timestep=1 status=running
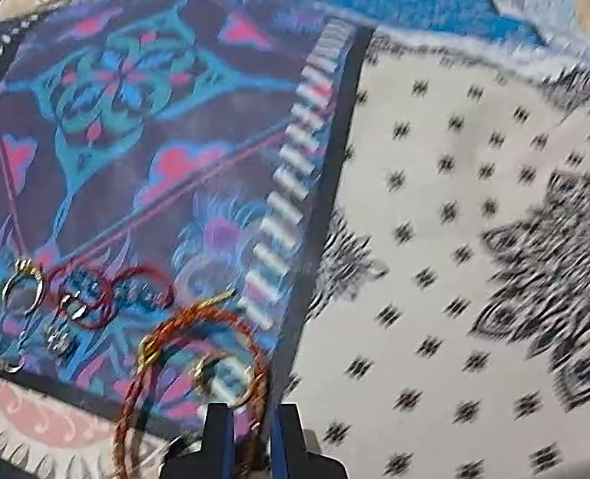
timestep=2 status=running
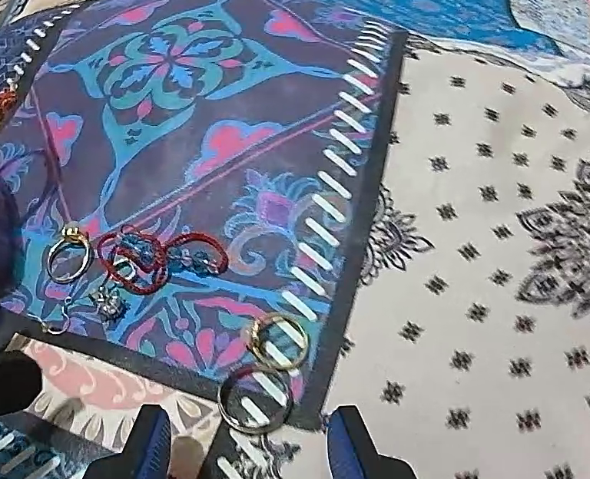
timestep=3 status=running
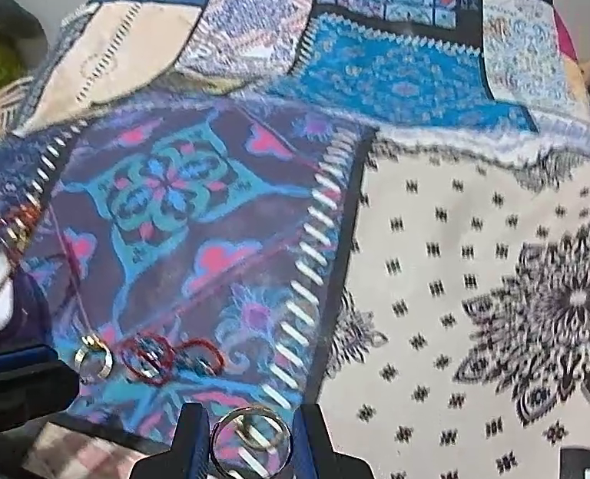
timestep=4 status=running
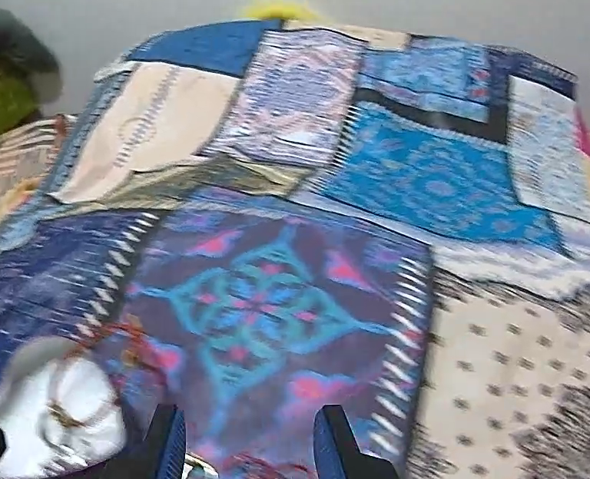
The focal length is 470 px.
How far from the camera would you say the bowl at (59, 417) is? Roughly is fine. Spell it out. Two hundred eighteen millimetres
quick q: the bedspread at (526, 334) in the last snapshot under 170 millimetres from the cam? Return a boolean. False
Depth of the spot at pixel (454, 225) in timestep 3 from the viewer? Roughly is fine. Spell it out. Two hundred twenty-one millimetres
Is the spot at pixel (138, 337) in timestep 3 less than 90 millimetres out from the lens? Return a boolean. False
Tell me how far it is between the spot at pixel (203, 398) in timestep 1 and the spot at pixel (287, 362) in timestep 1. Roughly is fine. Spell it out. Twenty-nine millimetres
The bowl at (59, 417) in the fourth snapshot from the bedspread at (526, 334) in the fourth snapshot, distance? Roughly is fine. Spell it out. Two hundred seventy-two millimetres
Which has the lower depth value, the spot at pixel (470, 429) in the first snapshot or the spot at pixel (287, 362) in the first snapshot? The spot at pixel (470, 429) in the first snapshot
